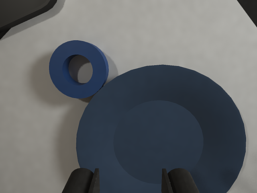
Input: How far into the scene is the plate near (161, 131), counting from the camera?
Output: 22.8 centimetres
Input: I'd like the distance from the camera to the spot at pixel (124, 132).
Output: 23.0 centimetres
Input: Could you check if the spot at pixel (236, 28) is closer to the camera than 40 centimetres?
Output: yep
